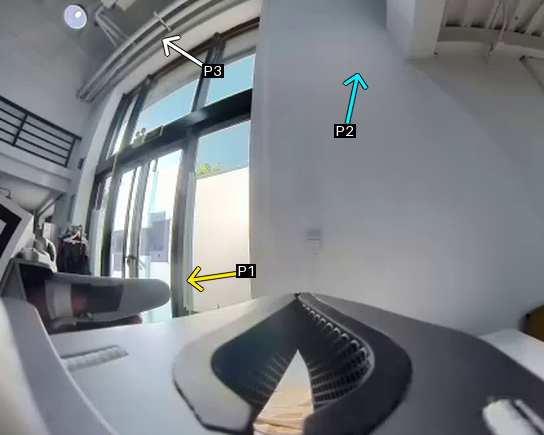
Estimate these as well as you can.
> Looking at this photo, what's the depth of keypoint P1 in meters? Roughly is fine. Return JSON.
{"estimate_m": 1.7}
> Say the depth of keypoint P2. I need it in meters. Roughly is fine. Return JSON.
{"estimate_m": 1.0}
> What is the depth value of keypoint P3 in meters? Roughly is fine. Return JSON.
{"estimate_m": 2.5}
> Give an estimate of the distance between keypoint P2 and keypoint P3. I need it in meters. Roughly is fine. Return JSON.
{"estimate_m": 3.6}
